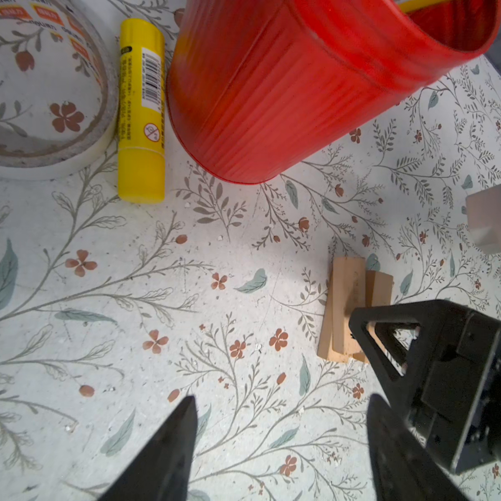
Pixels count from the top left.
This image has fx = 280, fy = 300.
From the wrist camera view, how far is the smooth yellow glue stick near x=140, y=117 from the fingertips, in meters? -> roughly 0.161 meters
